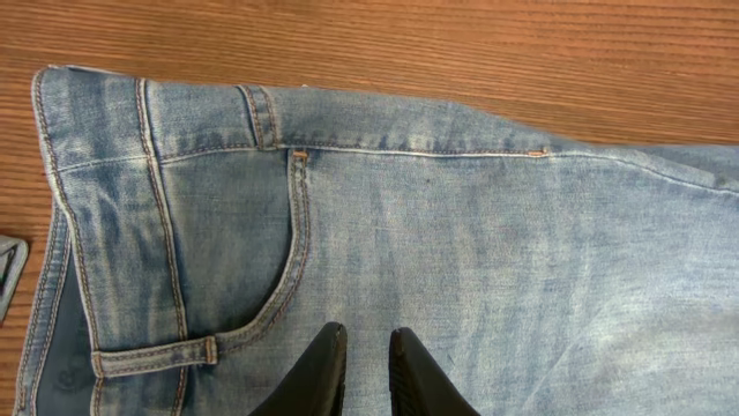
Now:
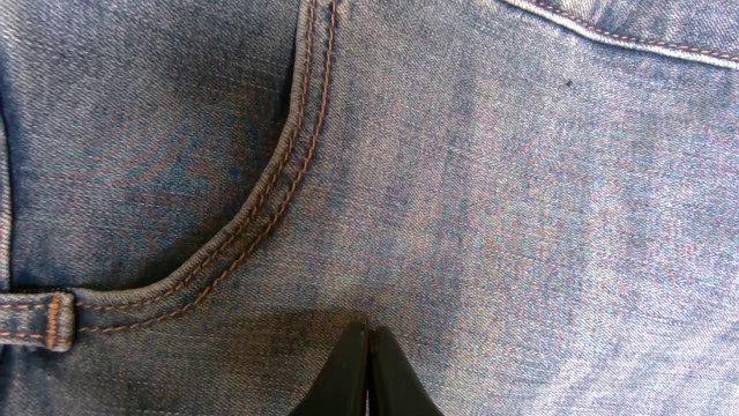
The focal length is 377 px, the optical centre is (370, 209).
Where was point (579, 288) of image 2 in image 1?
[457, 282]
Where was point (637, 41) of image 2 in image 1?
[455, 152]
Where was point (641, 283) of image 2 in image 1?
[487, 271]
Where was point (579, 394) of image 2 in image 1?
[477, 341]
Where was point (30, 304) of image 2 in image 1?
[198, 343]
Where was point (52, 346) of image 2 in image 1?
[210, 361]
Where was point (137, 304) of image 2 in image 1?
[243, 335]
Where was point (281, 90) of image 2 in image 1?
[287, 222]
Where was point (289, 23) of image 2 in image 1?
[285, 193]
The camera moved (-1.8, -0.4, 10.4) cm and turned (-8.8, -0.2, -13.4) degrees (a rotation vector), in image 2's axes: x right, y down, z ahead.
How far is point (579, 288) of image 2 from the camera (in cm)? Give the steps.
Match in image 1: (457, 282)
Lens distortion: small
Corrected for the turn = (457, 282) rotated by (8.8, 0.2, 13.4) degrees = (444, 242)
Parallax in x = 444 − 579 = -135 px
Pixels from centre = 444 − 370 = 74 px
Depth = (focal length × move right − pixels from centre × move ahead) / parallax = (377 × (-1.8) − 74 × 10.4) / (-135) = (-678.6 − 769.6) / (-135) = -1448.2 / (-135) = 10.7 cm
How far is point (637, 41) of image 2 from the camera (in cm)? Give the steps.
Match in image 1: (455, 152)
Lens distortion: small
Corrected for the turn = (455, 152) rotated by (8.8, 0.2, 13.4) degrees = (477, 114)
Parallax in x = 477 − 637 = -160 px
Pixels from centre = 477 − 370 = 107 px
Depth = (focal length × move right − pixels from centre × move ahead) / parallax = (377 × (-1.8) − 107 × 10.4) / (-160) = (-678.6 − 1112.8) / (-160) = -1791.4 / (-160) = 11.2 cm
